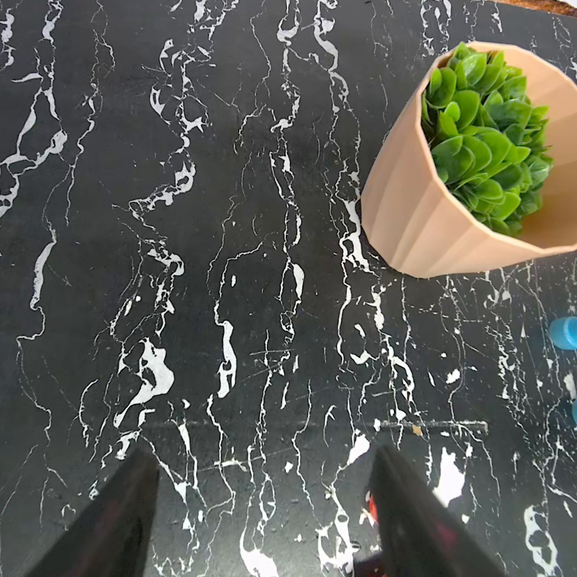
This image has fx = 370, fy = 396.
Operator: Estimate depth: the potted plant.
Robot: From the lens, the potted plant is about 232 millimeters away.
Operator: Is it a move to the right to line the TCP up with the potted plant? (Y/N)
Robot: Y.
